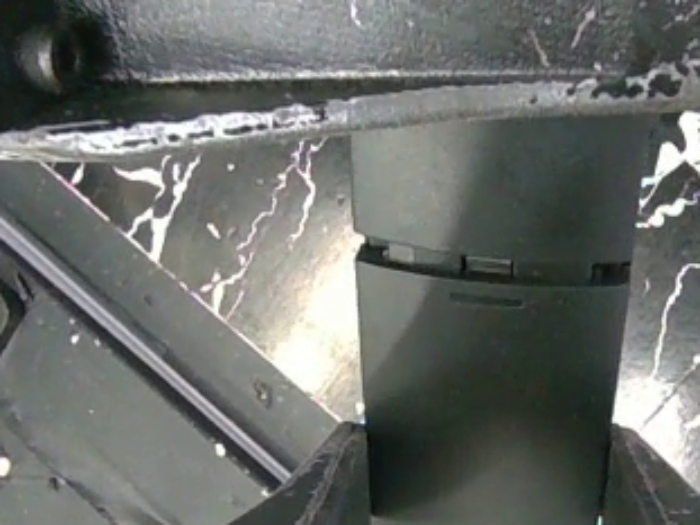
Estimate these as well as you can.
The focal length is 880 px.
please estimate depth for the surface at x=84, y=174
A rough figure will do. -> 15 in
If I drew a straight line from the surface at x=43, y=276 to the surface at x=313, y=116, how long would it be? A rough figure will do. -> 13 in
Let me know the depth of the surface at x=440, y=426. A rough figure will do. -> 5 in
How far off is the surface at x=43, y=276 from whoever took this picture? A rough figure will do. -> 16 in
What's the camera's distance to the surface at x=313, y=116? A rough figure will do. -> 4 in
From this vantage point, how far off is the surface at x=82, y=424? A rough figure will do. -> 16 in
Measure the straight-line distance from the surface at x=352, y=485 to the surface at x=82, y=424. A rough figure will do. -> 12 in
